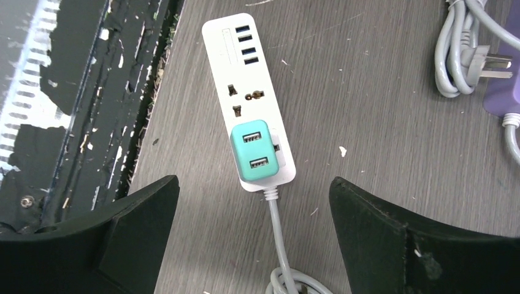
The real width of the teal USB plug at (251, 142) is roughly 27 mm.
From the camera's viewpoint, the closer of the teal USB plug at (251, 142) and the white power strip at (230, 33) is the teal USB plug.
Measured along its longest side, the teal USB plug at (251, 142) is about 40 mm.
